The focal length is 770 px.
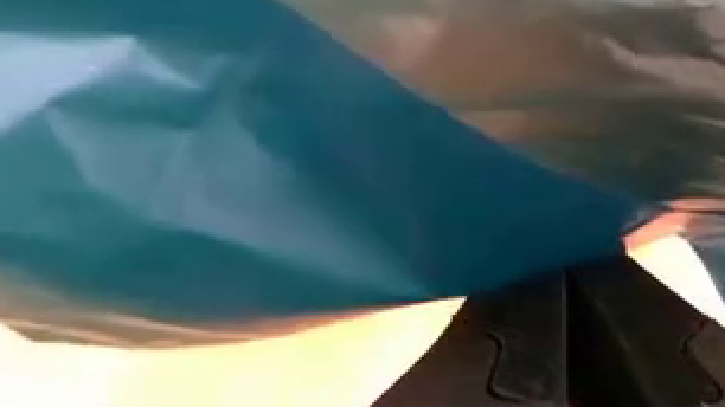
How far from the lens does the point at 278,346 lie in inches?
10.73

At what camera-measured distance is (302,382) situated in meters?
0.27

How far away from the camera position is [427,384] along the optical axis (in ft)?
0.21

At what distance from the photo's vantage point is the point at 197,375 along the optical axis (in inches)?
10.31

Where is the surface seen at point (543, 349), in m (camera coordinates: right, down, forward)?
(0.016, 0.013, 0.068)

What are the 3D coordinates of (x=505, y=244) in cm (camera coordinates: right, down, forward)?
(1.7, 0.5, 8.9)

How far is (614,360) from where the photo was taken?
0.07 m

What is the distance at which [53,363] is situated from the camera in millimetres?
249

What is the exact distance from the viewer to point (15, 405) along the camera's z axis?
24.4cm

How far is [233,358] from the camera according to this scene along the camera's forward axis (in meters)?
0.27

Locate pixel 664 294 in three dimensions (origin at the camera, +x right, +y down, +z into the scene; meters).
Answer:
(0.031, 0.010, 0.076)

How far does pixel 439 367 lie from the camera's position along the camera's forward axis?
6.6 centimetres
